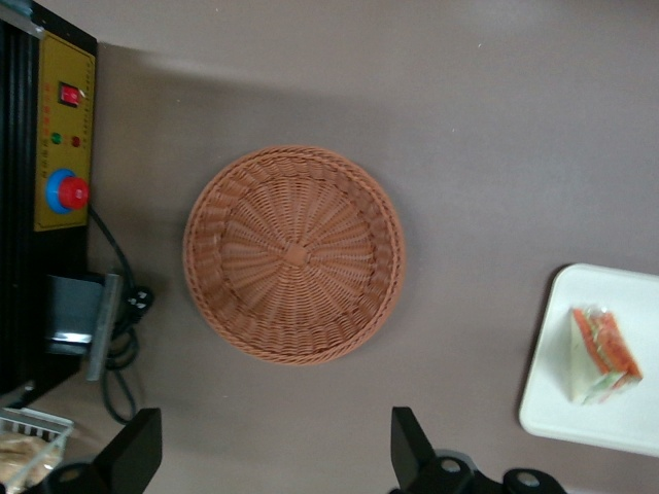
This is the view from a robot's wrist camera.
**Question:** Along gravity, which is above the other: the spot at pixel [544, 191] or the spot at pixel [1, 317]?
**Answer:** spot at pixel [1, 317]

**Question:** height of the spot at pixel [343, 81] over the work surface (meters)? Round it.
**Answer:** 0.00

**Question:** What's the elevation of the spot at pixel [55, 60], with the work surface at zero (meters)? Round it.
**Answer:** 0.09

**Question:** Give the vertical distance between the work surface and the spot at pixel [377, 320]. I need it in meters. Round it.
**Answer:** 0.05

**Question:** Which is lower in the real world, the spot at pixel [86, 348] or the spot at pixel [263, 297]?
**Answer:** spot at pixel [263, 297]

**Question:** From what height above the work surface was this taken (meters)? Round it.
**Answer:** 0.56

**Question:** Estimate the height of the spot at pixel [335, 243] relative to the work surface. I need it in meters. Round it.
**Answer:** 0.02

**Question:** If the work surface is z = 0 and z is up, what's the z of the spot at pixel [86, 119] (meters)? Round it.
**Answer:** 0.03

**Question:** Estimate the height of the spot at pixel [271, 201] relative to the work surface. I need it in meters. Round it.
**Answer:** 0.02

